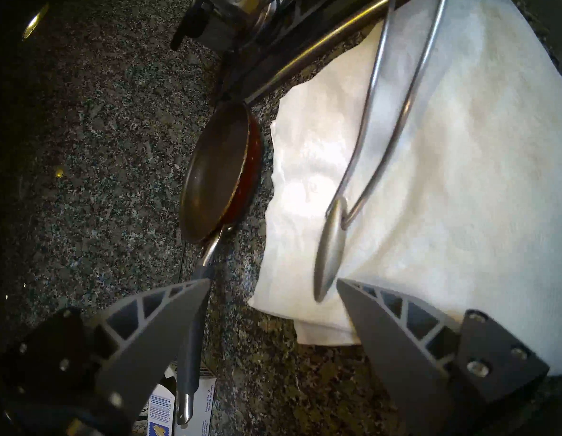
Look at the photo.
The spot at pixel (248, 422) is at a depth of 7.8 in.
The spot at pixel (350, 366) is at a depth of 5.7 in.
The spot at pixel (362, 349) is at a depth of 5.6 in.
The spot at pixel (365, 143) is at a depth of 4.8 in.
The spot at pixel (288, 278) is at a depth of 5.5 in.
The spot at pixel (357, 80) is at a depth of 5.2 in.
